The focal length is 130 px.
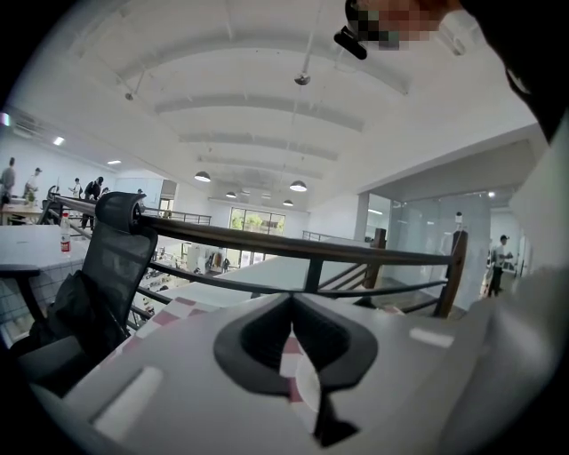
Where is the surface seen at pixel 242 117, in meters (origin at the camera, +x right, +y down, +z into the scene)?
(-1.094, -2.734, 2.688)

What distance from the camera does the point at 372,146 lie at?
7.523 feet

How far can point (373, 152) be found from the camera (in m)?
2.274

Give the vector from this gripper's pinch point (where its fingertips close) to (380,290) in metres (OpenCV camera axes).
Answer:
(0.524, 0.301, 0.524)

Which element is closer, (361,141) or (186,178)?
(361,141)

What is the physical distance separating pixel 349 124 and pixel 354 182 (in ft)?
4.555

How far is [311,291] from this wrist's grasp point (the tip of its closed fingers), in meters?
0.505

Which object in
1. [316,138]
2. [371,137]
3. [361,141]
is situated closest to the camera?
[371,137]

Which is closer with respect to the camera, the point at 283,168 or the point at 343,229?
the point at 343,229

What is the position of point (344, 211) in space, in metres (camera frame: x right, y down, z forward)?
(1.679, -0.463, 3.696)

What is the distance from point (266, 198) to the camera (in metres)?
5.266

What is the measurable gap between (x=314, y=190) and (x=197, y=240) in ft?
16.985

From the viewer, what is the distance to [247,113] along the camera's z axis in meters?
2.541

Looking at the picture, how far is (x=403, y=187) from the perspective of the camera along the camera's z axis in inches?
97.08

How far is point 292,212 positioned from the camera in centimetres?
528.8

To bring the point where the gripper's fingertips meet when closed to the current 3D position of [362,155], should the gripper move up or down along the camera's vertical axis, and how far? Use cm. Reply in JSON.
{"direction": "up", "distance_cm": 177.4}

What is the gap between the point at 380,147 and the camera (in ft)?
6.804

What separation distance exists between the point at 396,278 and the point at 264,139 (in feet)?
17.944

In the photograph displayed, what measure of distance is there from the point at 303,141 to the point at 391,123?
2.272 meters

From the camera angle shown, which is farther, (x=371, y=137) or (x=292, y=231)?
(x=292, y=231)

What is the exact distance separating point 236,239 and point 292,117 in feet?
10.418

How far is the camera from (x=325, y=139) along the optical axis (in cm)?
315.0

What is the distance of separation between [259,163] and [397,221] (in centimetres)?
501.9

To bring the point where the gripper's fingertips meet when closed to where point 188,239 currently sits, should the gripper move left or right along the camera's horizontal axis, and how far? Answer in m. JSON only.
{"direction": "left", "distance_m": 0.412}

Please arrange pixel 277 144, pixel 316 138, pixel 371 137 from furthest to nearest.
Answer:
pixel 277 144 > pixel 316 138 > pixel 371 137

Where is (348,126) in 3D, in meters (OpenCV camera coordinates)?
(1.403, -2.316, 2.479)

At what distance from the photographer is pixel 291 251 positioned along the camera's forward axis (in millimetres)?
524
